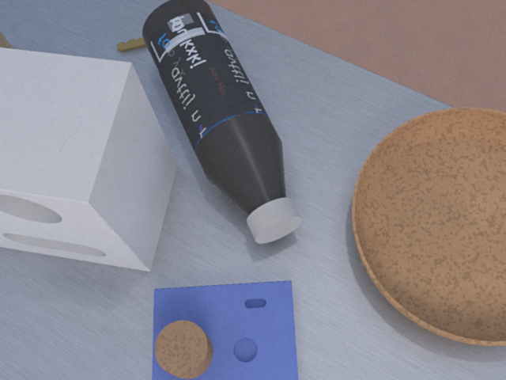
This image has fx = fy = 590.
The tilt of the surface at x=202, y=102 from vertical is 68 degrees.
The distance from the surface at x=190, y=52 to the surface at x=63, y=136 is 121 mm.
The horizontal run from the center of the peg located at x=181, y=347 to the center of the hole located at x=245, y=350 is 33 mm.
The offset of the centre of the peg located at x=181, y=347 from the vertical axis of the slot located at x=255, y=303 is 47 mm.
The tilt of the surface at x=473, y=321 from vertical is 90 degrees.
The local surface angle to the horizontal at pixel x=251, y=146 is 24 degrees.
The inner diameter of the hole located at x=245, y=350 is 14 mm.
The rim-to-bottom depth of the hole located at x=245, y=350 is 3 mm.
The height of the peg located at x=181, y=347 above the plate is 22 mm.
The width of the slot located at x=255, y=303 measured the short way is 5 mm.
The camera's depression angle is 67 degrees.
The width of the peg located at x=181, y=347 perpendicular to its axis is 29 mm.
